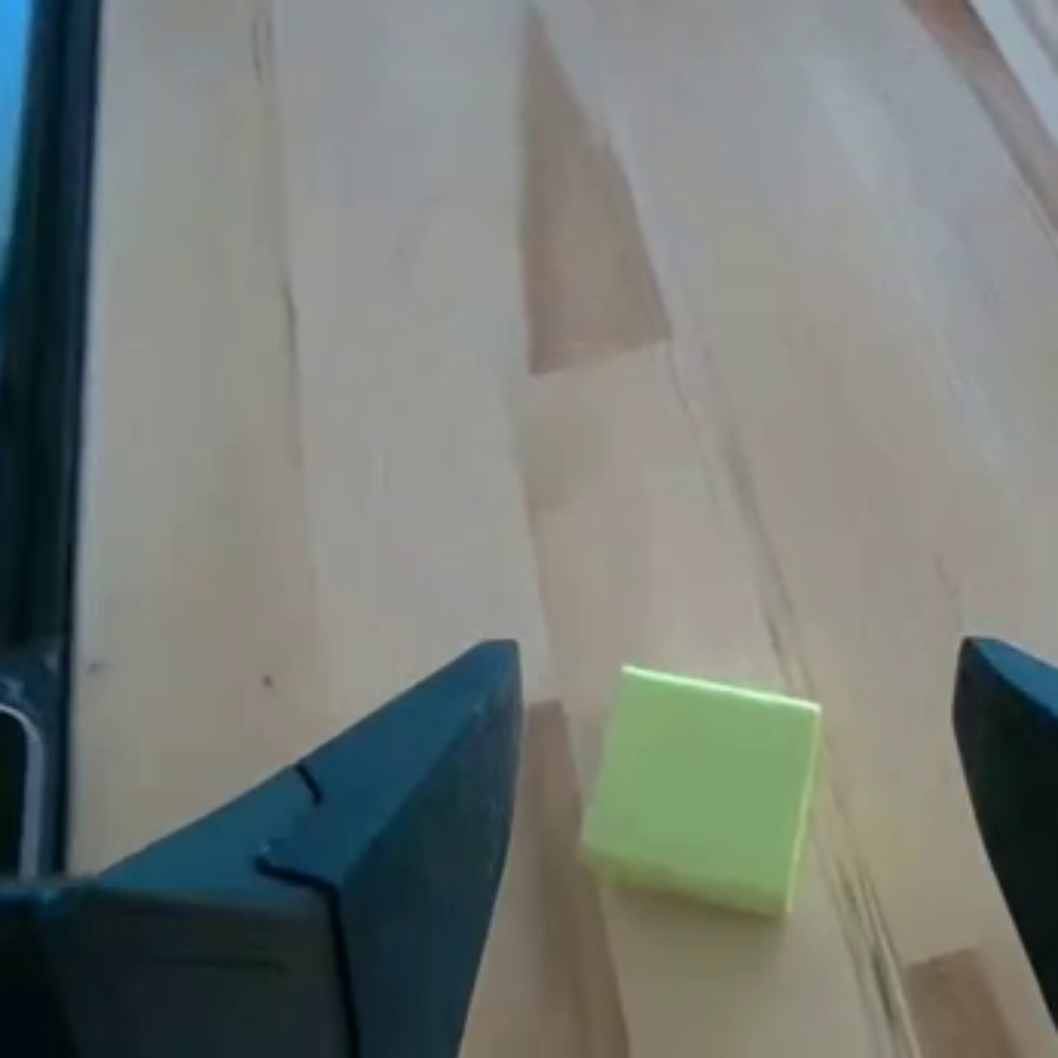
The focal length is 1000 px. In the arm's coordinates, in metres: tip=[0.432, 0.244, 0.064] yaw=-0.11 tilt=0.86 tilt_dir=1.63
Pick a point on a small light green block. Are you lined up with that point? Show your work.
Small light green block: pixel (692, 827)
Spot straight below the gripper: (775, 754)
Gap right in the picture ≈ -0.012 m
Gap up in the picture ≈ -0.009 m
Picture right, in the arm's axes = (cos(yaw), sin(yaw)) = (cos(-0.11), sin(-0.11)) = (0.994, -0.110)
Picture up, in the arm's axes = (-sin(yaw), cos(yaw)) = (0.110, 0.994)
Move = gap right × picture right + gap up × picture up = -0.012 × (0.994, -0.110) + (-0.009) × (0.110, 0.994) = (-0.013, -0.008) m
Target = tip + move = (0.432, 0.244) + (-0.013, -0.008) = (0.419, 0.236) m
Length of the move = √((-0.013)² + (-0.008)²) = 0.015 m
Lined up (within 0.02 m)? 0.015 < 0.02, so yes
